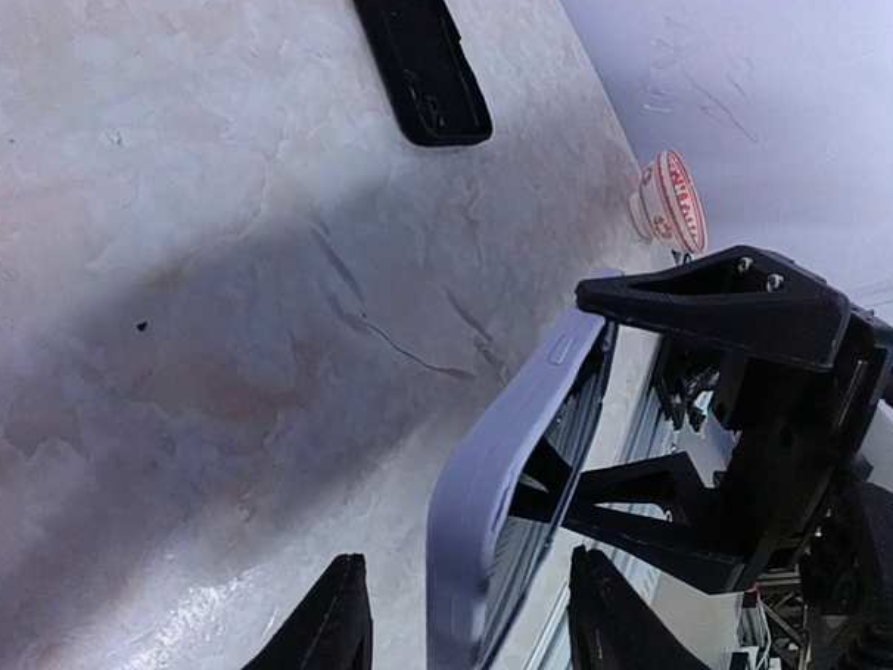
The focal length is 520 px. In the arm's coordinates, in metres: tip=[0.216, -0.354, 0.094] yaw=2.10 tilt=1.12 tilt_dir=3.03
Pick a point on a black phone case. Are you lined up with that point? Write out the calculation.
Black phone case: pixel (433, 89)
Going straight down, the gripper lands at: (255, 542)
Gap right in the image ~ 0.073 m
Gap up in the image ~ 0.230 m
Image right, in the arm's axes = (cos(yaw), sin(yaw)) = (cos(2.10), sin(2.10)) = (-0.505, 0.863)
Image up, in the arm's axes = (-sin(yaw), cos(yaw)) = (-0.863, -0.505)
Move = gap right * image right + gap up * image up = 0.073 * (-0.505, 0.863) + 0.230 * (-0.863, -0.505) = (-0.235, -0.053) m
Target = tip + move = (0.216, -0.354) + (-0.235, -0.053) = (-0.019, -0.407) m
Length of the move = sqrt((-0.235)**2 + (-0.053)**2) = 0.241 m
Lined up (within 0.02 m)? 0.241 >= 0.02, so no
